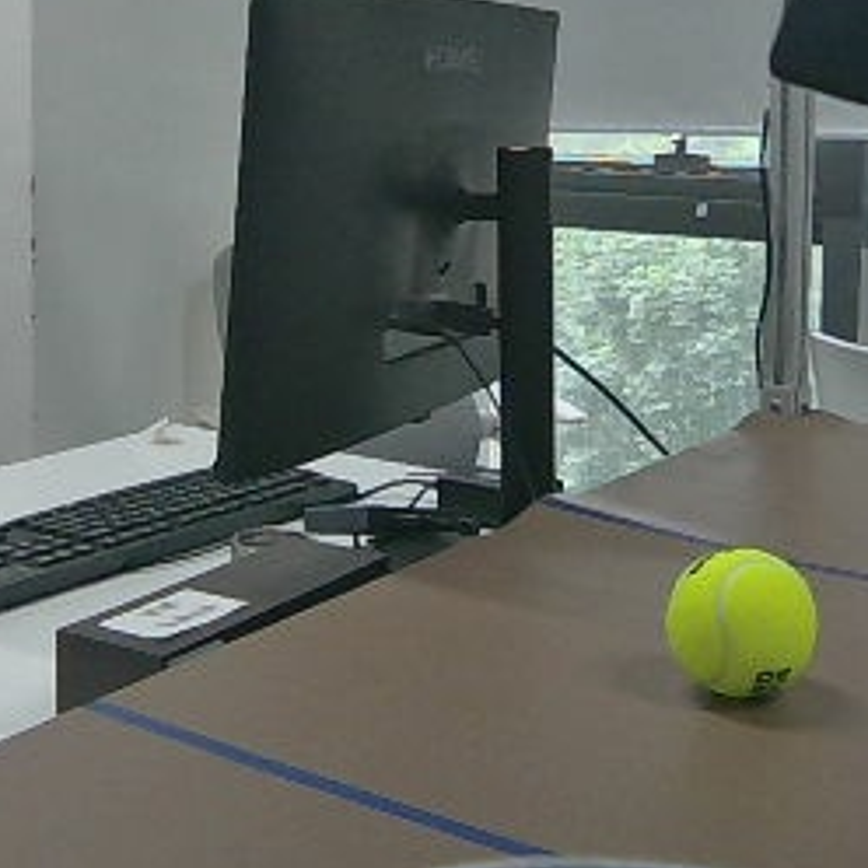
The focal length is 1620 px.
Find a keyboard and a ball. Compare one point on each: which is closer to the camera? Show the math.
Keyboard: pixel (15, 561), depth ≈ 121.1 cm
Ball: pixel (747, 614), depth ≈ 72.9 cm
Comparison: 72.9 < 121.1
Closer to the camera: ball
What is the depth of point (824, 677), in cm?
77.3
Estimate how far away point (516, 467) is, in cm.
117.8
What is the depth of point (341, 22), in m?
1.04
